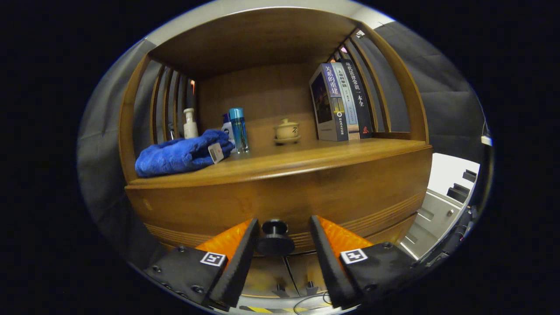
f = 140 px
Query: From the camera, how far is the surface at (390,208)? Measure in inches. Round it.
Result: That's 6 inches.
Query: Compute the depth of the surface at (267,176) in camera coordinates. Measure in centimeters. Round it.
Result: Depth: 15 centimeters.
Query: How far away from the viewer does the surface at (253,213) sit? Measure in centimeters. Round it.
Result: Estimated at 15 centimeters.
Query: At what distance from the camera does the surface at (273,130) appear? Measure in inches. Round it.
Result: Approximately 20 inches.
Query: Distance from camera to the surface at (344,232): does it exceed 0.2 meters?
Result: no
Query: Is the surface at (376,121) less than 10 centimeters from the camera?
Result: no
